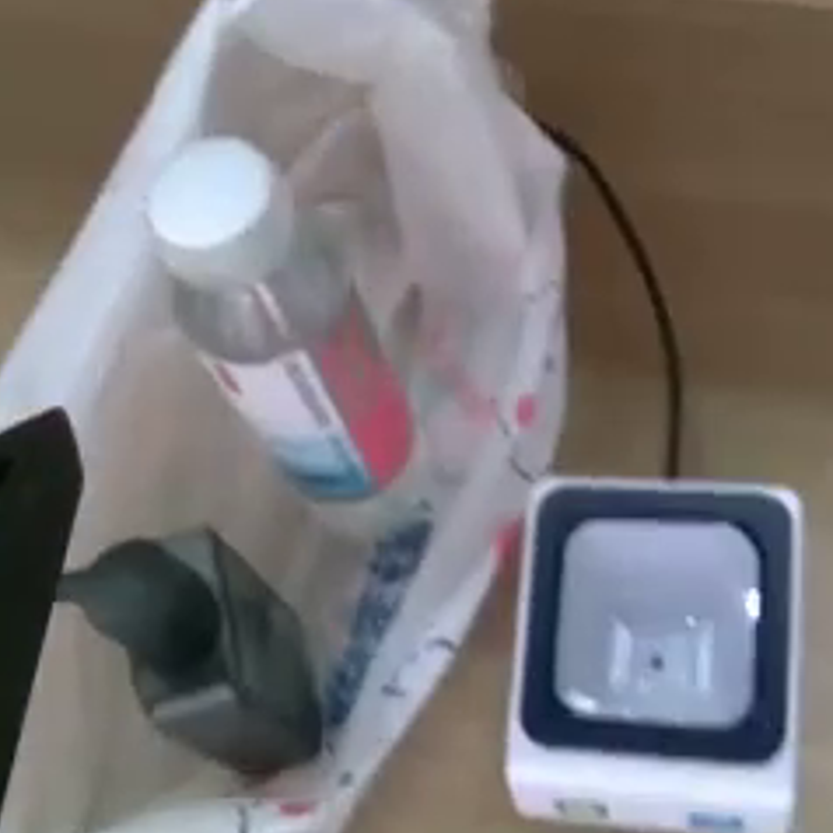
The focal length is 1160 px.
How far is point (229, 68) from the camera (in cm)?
41.1
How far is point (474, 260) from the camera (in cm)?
47.8
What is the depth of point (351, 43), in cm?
42.2
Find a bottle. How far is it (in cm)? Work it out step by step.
Location: (267, 306)
Edges: (212, 372), (361, 303)
Span in the image = √((361 - 212)² + (372 - 303)²) = 164 px
Physical span ≈ 5.1 cm
Distance = focal length · physical span / span in the image = 1160 · 5.1 / 164 = 36.1 cm
